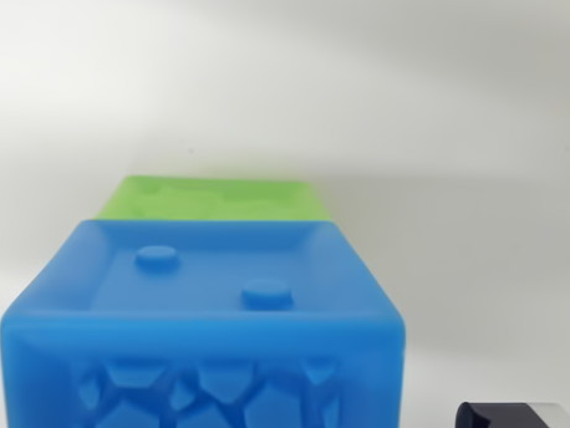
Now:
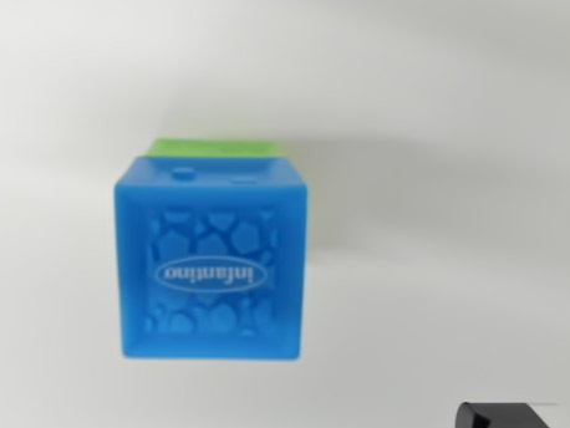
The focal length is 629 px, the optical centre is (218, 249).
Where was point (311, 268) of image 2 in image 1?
hidden
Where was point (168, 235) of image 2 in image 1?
[117, 412]
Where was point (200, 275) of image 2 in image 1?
out of view
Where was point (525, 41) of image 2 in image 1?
out of view
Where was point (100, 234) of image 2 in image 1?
hidden
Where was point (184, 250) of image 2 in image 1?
out of view
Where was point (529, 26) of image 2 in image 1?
out of view
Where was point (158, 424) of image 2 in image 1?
out of view
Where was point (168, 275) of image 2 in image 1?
out of view
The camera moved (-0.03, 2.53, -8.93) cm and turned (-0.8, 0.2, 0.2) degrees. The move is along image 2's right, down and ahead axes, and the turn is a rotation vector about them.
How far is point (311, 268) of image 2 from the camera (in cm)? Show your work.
Same point in image 1: hidden, so can't triangulate
Depth ≈ 29.0 cm
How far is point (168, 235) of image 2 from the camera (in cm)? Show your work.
Same point in image 1: (117, 412)
Lens distortion: small
Corrected for the turn = (117, 412) rotated by (0.8, -0.2, -0.2) degrees = (116, 403)
Shift in y = 403 - 235 = 168 px
Pixels from centre = 403 - 249 = 154 px
Depth = (focal length · move down - pixels from centre · move ahead) / shift = (629 · 2.53 - 154 · (-8.93)) / 168 = (1591.37 - (-1375.22)) / 168 = 2966.59 / 168 = 17.7 cm
